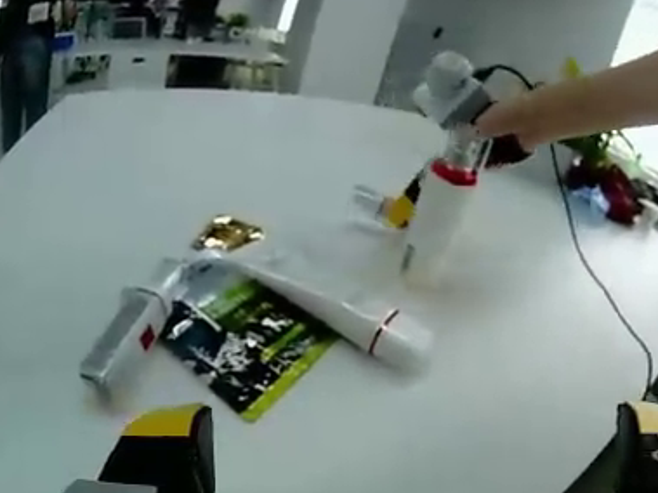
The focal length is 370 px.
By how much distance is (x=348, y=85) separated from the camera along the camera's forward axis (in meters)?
2.780

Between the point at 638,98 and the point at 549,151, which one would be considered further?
the point at 549,151

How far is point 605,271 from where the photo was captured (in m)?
0.497

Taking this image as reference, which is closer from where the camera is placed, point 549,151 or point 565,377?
point 565,377

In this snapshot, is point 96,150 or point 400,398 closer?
point 400,398

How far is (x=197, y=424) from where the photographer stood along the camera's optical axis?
95 mm

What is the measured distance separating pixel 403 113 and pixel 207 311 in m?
1.152

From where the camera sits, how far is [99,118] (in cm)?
63.3

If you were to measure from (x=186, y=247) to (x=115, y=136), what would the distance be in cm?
38.2

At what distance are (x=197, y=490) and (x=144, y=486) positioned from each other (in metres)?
0.013

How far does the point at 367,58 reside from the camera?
2684mm

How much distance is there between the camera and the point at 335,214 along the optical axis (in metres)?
0.469

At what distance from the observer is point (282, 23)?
4.540 m

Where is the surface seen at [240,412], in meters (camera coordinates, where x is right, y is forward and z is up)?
(-0.061, 0.215, -0.104)

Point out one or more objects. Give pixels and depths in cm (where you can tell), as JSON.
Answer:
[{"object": "white tube", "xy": [335, 311], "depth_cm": 28.3}, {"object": "white table", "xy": [39, 174]}, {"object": "black cable", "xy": [594, 276]}, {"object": "gold foil packet", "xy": [226, 235], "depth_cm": 37.9}, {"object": "green-black sachet", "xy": [247, 349], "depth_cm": 25.8}, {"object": "small bottle", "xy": [122, 341], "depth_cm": 20.7}]

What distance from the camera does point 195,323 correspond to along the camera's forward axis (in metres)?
0.267

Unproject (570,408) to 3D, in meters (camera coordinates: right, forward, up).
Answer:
(0.203, 0.245, -0.144)

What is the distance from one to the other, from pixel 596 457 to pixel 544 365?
0.356 feet
